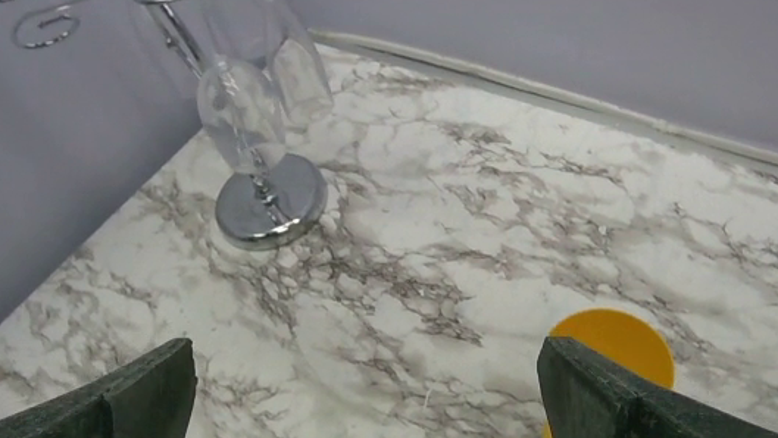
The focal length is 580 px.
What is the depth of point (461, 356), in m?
0.573
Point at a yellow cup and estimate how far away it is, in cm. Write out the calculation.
Position in the image: (615, 334)
Edge pixels: (570, 316), (674, 363)
Apparent size = √((674 − 570)² + (363 − 316)²) = 114 px
Actual size ≈ 7.0 cm
Distance = focal length × actual size ÷ apparent size = 580 × 7.0 ÷ 114 = 35.6 cm
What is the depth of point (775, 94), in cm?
58.8
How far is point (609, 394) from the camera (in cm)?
10.3
